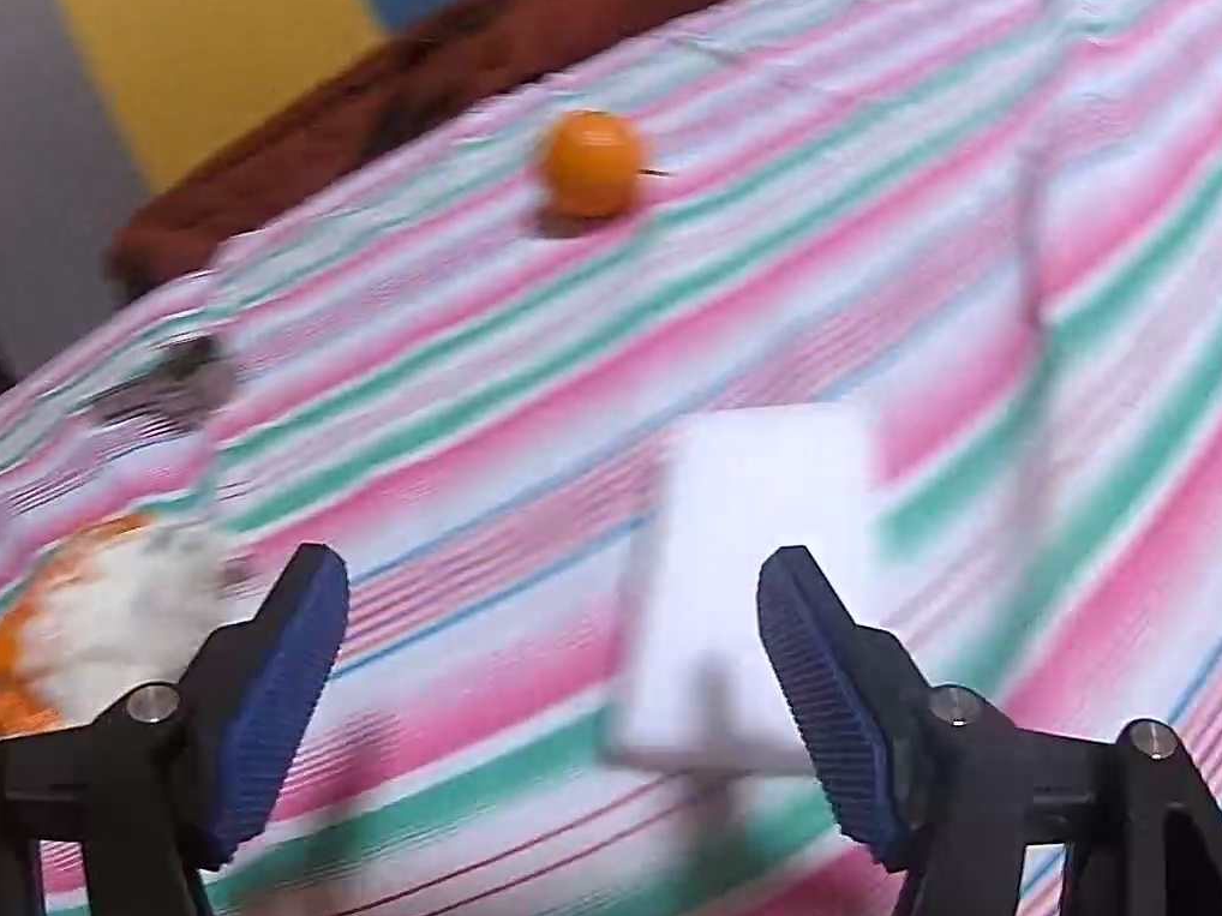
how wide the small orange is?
4.7 cm

